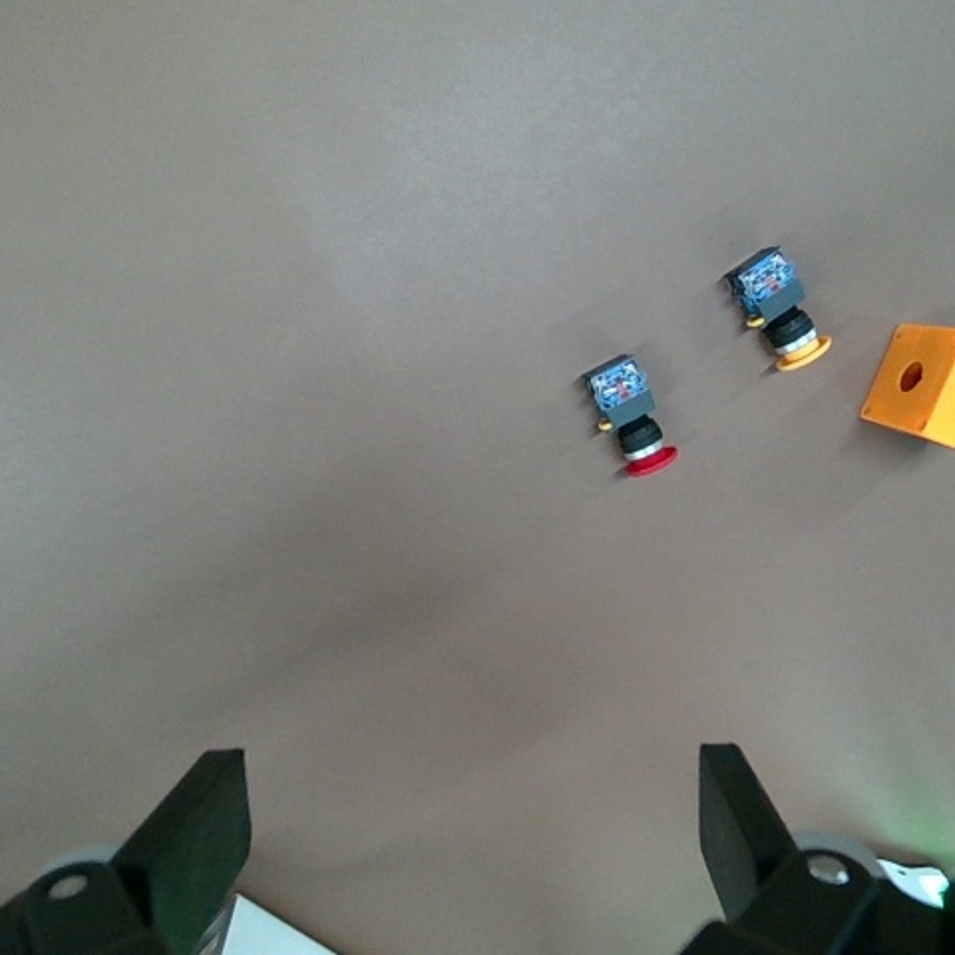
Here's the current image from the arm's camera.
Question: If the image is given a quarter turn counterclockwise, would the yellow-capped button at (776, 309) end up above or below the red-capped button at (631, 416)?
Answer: Above

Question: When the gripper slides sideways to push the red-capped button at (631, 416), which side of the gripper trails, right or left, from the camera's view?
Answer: Left

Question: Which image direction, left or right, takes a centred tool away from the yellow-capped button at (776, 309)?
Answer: Left

